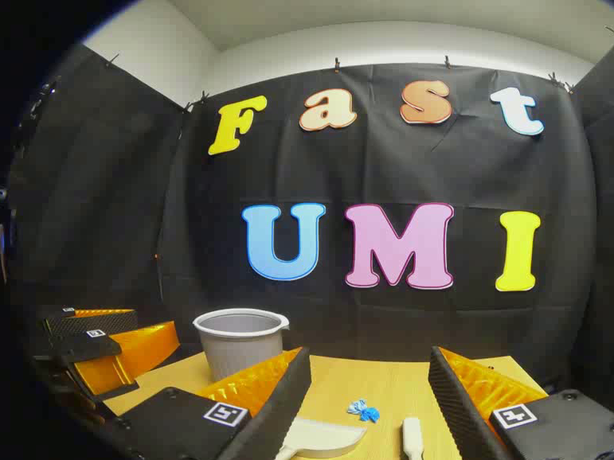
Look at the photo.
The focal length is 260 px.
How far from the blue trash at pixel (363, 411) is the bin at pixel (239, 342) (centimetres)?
34.2 cm

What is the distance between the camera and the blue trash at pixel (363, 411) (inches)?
17.5 in

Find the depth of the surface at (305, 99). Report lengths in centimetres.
91.2 cm

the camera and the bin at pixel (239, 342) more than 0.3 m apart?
yes

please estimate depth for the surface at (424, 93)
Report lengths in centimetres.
76.8 cm

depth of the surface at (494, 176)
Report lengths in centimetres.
65.5 cm

